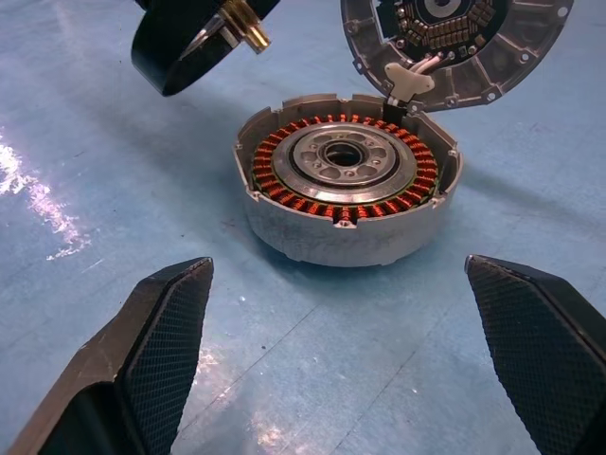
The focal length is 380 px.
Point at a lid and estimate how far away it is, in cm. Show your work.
Location: (442, 54)
Opposite edges: (354, 55), (544, 55)
Size in pixels = 544 - 354 = 190 px
Real size: about 8.1 cm
Depth = focal length * real size / size in pixels = 380 * 8.1 / 190 = 16.2 cm
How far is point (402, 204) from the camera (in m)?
0.144
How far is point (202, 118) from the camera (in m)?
0.241
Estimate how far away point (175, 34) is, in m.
0.137
